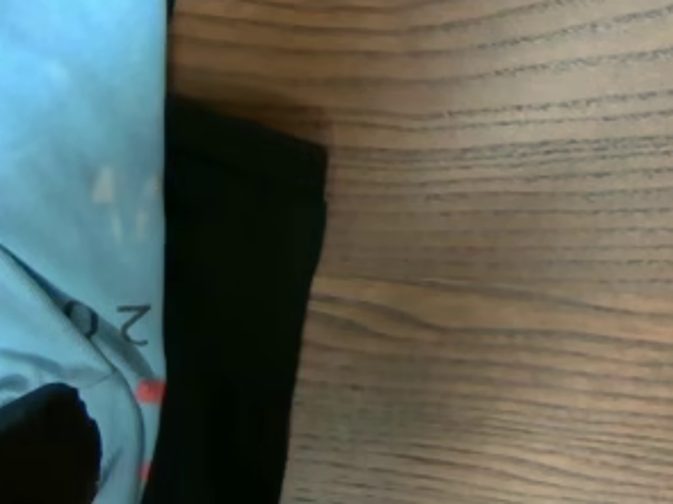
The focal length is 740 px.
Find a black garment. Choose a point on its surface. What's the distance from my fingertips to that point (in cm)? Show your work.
Where the fingertips would meet: at (435, 426), depth ≈ 9.5 cm
Black garment: at (245, 174), depth ≈ 22.0 cm
Forward = object depth − fingertip depth = 22.0 − 9.5 = 12.5 cm
Right of the fingertips ≈ -5.8 cm
Down from the fingertips ≈ -3.1 cm
Distance = √(forward² + right² + down²) = √(12.5² + (-5.8)² + (-3.1)²) = 14.1 cm
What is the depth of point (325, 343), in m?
0.229
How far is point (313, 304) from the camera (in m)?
0.228
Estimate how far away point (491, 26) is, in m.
0.220
